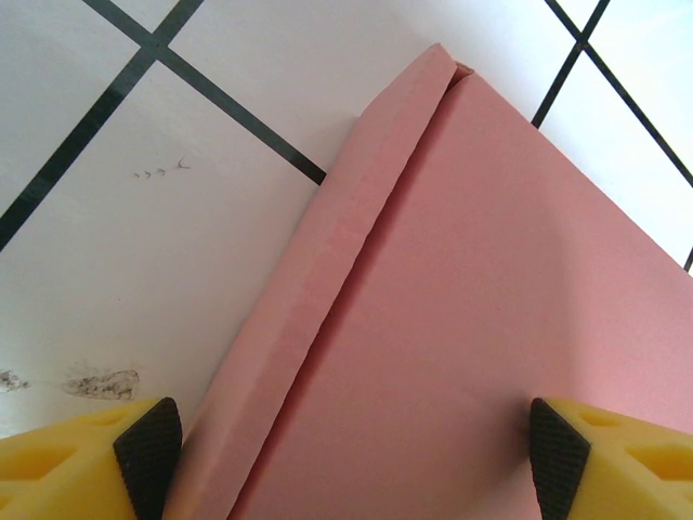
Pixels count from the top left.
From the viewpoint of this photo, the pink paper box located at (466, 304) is 0.084 m away.
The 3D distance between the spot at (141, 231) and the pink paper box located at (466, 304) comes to 0.074 m.
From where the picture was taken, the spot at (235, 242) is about 0.107 m away.
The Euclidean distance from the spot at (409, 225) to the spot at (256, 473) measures 0.050 m.
